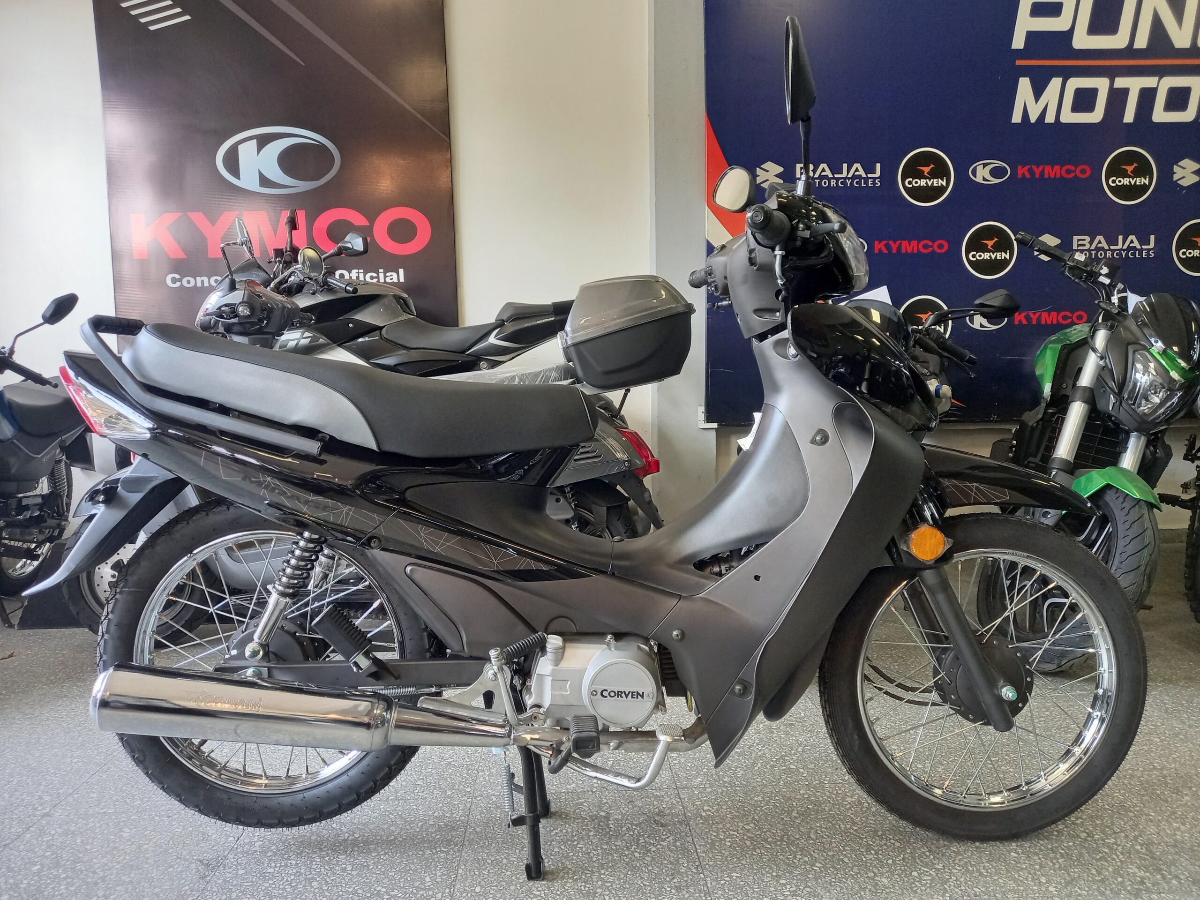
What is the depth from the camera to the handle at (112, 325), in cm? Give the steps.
Edges: (86, 321), (143, 327)
True size across the view ≈ 9.3 cm
Size in pixels = √((143 − 86)² + (327 − 321)²) = 57 px
Focal length ≈ 870 px
Distance = focal length × true size ÷ size in pixels = 870 × 9.3 ÷ 57 = 141.9 cm
